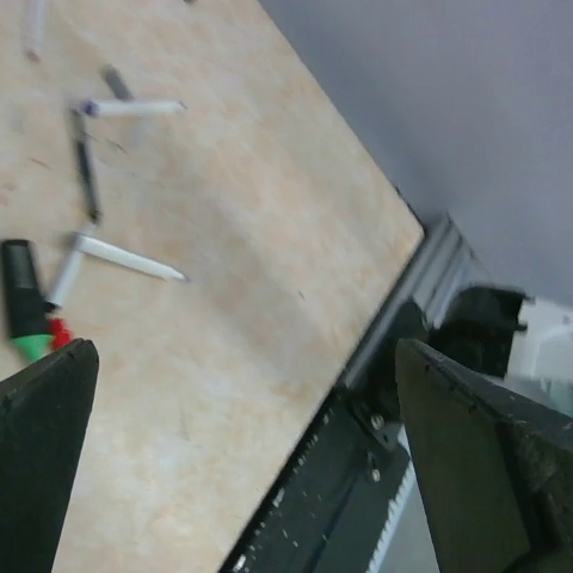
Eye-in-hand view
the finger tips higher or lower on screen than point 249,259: lower
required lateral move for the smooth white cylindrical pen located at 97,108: left
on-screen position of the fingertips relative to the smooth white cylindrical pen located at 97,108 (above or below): below
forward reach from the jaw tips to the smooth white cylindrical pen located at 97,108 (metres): 0.329
